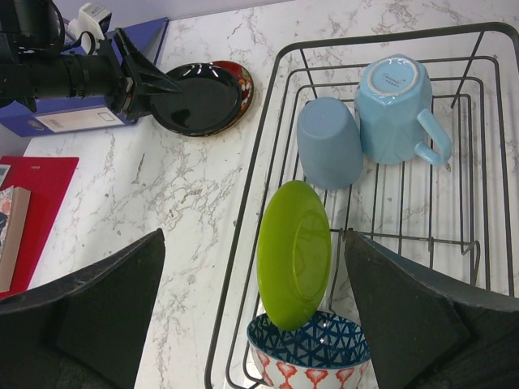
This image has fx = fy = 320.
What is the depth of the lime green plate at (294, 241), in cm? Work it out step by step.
Real span ≈ 14.2 cm
Opposite edges: (294, 181), (294, 329)
Apparent span = 329 - 181 = 148 px
Distance from the camera = focal length * real span / apparent span = 320 * 14.2 / 148 = 30.7 cm
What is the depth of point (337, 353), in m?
0.323
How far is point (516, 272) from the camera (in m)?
0.327
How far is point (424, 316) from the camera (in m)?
0.079
